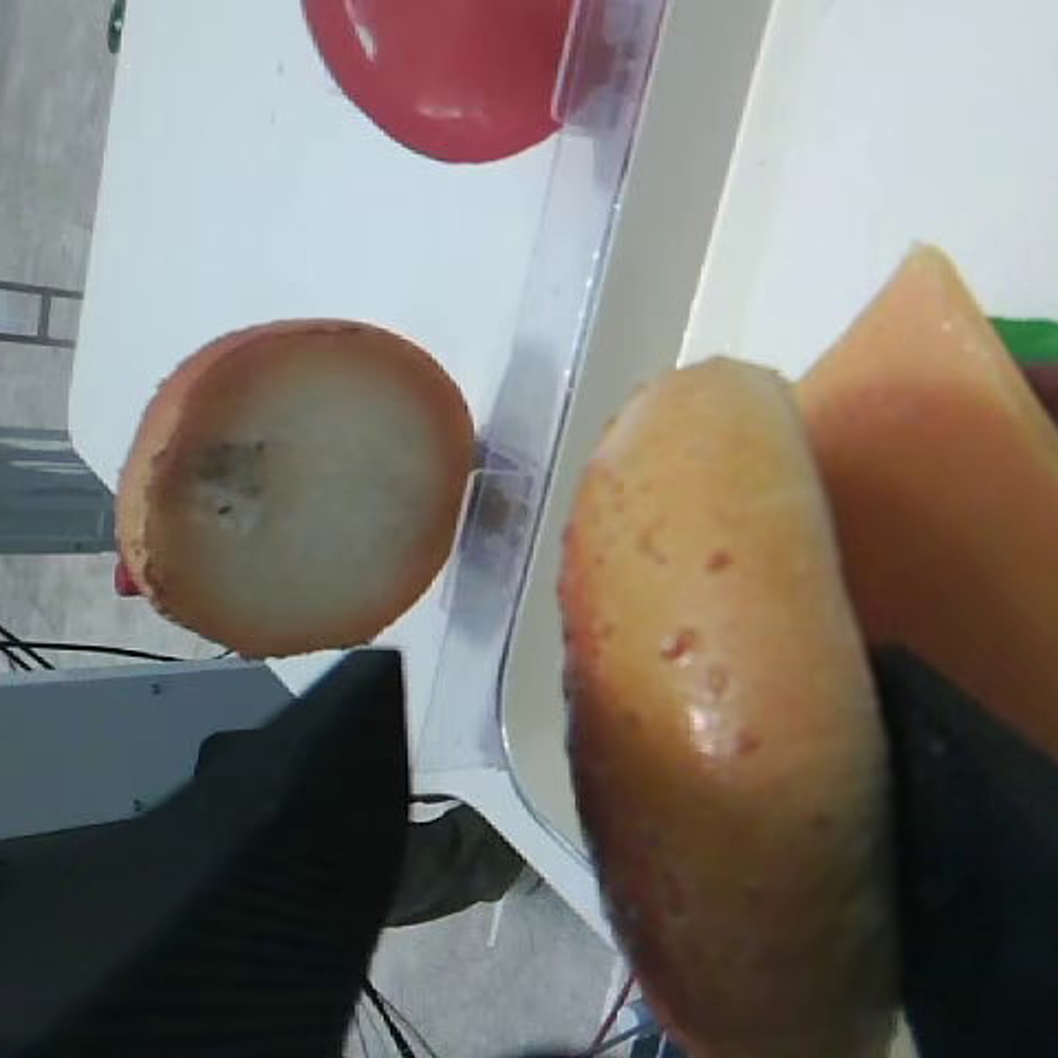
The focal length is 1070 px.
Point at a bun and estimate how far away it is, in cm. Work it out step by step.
Position in the image: (298, 468)
Edge pixels: (233, 648), (357, 325)
Apparent size = √((357 − 233)² + (648 − 325)²) = 346 px
Real size ≈ 9.1 cm
Depth = focal length × real size ÷ apparent size = 1070 × 9.1 ÷ 346 = 28.1 cm
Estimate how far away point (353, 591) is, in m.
0.305
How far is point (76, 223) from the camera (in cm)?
306.7
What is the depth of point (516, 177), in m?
0.332
